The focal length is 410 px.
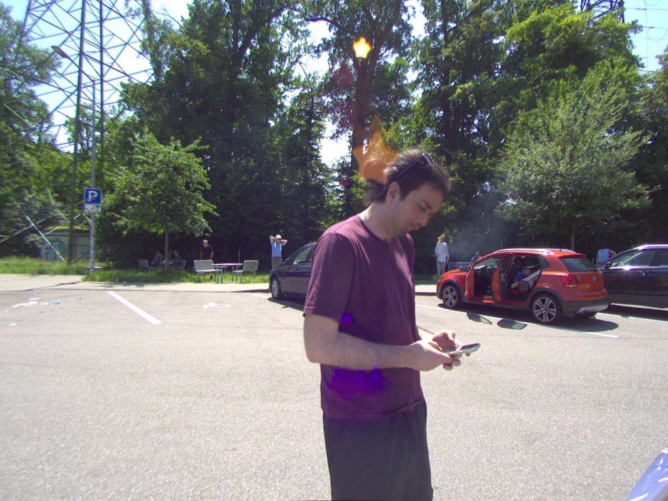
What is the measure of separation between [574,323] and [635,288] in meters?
2.52

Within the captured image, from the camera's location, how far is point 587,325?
26.0 feet

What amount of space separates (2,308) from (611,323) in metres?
13.4

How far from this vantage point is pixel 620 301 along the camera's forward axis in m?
9.74

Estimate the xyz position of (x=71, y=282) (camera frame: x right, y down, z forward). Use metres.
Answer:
(-10.13, 1.16, 16.26)

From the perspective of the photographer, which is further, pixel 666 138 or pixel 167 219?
pixel 666 138

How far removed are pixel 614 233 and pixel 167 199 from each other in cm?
2112

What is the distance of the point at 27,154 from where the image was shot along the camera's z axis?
48.1 meters

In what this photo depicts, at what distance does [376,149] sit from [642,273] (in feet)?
34.2

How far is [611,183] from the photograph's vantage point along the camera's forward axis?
49.3ft

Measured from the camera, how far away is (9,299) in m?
11.5

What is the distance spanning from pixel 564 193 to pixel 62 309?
17029 millimetres

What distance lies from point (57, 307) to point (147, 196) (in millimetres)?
7885

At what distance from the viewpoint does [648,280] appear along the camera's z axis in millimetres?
9113

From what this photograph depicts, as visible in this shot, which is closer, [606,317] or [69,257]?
[606,317]

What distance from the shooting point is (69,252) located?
32.4 m

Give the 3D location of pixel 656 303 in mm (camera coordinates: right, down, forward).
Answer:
(7159, 1120, 9027)

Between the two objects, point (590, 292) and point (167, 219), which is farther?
point (167, 219)

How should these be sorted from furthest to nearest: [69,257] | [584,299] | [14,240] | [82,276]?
[14,240] → [69,257] → [82,276] → [584,299]

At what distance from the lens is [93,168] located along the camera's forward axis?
5786 centimetres

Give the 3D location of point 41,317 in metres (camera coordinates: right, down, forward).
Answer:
(-5.91, 1.31, 8.53)

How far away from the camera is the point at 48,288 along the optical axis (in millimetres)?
14181

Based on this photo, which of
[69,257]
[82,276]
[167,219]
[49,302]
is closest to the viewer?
[49,302]
